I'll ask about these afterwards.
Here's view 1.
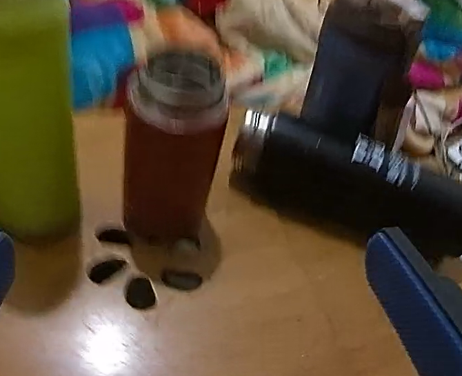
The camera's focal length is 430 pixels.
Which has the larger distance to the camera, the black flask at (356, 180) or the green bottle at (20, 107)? The black flask.
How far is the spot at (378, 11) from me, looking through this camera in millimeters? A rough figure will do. Around 278 millimeters.
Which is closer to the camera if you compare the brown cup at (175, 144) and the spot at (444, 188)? The brown cup at (175, 144).
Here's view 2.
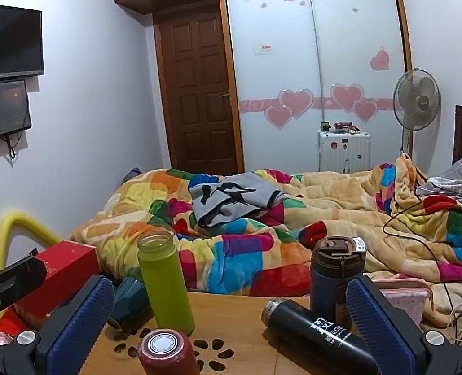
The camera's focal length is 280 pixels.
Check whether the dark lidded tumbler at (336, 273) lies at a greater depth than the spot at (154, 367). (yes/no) Yes.
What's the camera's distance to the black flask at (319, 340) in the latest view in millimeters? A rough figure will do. Around 319 millimeters.
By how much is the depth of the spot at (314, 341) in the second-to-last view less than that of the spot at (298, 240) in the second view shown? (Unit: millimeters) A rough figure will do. 535 millimeters.
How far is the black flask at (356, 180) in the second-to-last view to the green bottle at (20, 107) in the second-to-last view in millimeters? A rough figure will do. Around 230 millimeters.
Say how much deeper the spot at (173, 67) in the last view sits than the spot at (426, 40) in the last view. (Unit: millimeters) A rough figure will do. Around 1341 millimeters.
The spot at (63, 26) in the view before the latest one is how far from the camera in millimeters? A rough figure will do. Around 183 millimeters.
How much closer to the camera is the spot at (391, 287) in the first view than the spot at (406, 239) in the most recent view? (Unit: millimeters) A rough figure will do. 612 millimeters.
